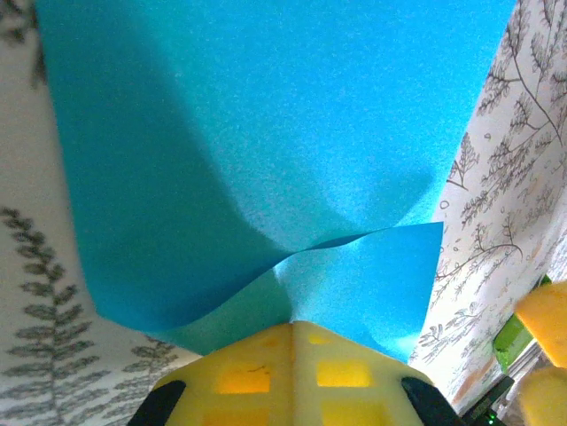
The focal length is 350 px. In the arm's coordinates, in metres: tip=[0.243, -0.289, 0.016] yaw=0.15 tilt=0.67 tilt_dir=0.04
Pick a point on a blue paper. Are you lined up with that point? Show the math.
Blue paper: at (239, 135)
Spot straight below the gripper: (289, 336)
Offset right in the image: about -0.010 m
Offset up in the image: about 0.058 m
Image right, in the arm's axes = (cos(yaw), sin(yaw)) = (cos(0.15), sin(0.15)) = (0.989, 0.149)
Image up, in the arm's axes = (-sin(yaw), cos(yaw)) = (-0.149, 0.989)
Move = offset right * image right + offset up * image up = -0.010 * (0.989, 0.149) + 0.058 * (-0.149, 0.989) = (-0.019, 0.056) m
Target = tip + move = (0.243, -0.289) + (-0.019, 0.056) = (0.224, -0.233) m
Distance to move = sqrt((-0.019)^2 + 0.056^2) = 0.059 m
Lined up (within 0.02 m)? 0.059 >= 0.02, so no
